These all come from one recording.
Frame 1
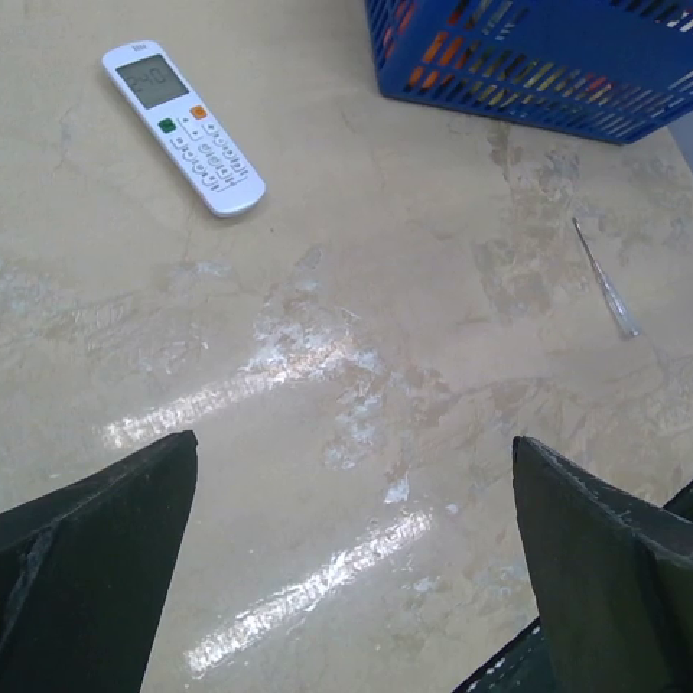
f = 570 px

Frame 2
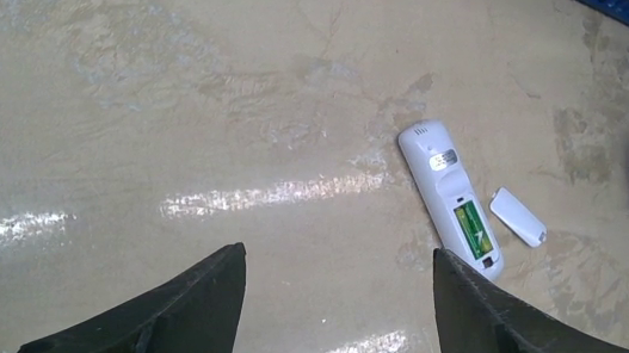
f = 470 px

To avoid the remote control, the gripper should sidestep left.
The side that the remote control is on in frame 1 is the left.
